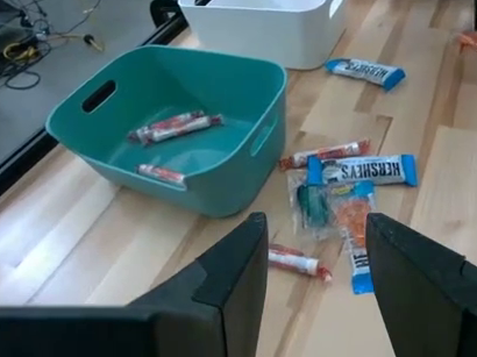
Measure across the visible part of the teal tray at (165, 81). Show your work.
Physical size ≈ 21.1 cm
Opposite edges: (82, 86), (281, 152)
Apparent size = √((281 - 82)² + (152 - 86)²) = 210 px
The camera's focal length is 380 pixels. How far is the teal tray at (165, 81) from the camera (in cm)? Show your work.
Depth = focal length × physical size / apparent size = 380 × 21.1 / 210 = 38.2 cm
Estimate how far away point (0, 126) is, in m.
2.019
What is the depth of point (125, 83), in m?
0.405
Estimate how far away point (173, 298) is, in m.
0.060
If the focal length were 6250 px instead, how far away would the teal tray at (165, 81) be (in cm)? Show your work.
Depth = focal length × physical size / apparent size = 6250 × 21.1 / 210 = 628.0 cm
